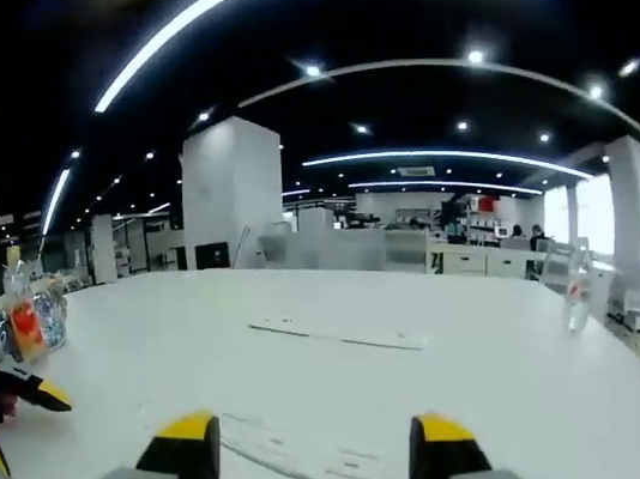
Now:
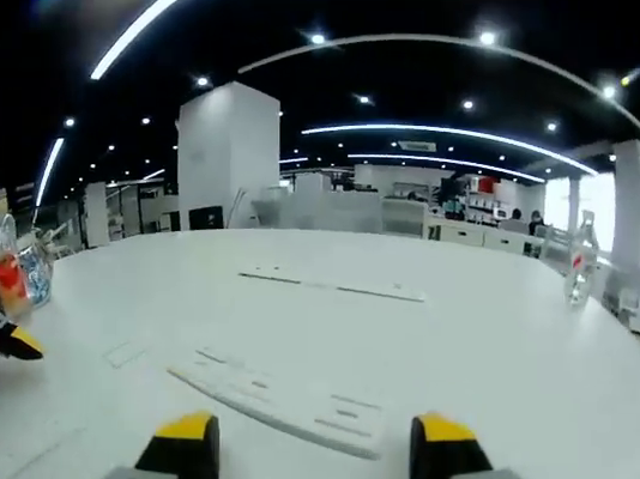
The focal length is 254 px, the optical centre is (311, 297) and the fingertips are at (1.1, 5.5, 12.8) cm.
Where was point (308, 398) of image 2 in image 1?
[319, 451]
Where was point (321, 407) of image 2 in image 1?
[331, 460]
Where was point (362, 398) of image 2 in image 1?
[365, 450]
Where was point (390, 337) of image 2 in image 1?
[391, 390]
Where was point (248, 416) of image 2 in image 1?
[267, 467]
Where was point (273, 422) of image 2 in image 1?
[289, 473]
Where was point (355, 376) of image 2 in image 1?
[359, 431]
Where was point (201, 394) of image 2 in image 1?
[227, 450]
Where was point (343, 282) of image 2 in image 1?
[348, 333]
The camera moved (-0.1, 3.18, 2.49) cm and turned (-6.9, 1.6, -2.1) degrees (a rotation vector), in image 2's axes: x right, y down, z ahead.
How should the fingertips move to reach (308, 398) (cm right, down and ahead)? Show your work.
Match in image 1: (319, 451)
Lens distortion: too large to triangulate
Depth by eye ≈ 15.7 cm
Right of the camera ≈ -0.2 cm
Down from the camera ≈ 6.6 cm
From the fingertips = (right, down, depth) − fingertips = (-0.2, 6.6, 15.7) − (1.1, 5.5, 12.8) = (-1.3, 1.1, 2.9) cm
Between the fingers? no
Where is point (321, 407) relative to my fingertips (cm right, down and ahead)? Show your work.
Match in image 1: (331, 460)
Lens distortion: too large to triangulate
Depth by eye ≈ 14.9 cm
Right of the camera ≈ 0.7 cm
Down from the camera ≈ 7.0 cm
From the fingertips = (right, down, depth) − fingertips = (0.7, 7.0, 14.9) − (1.1, 5.5, 12.8) = (-0.4, 1.5, 2.1) cm
Between the fingers? no
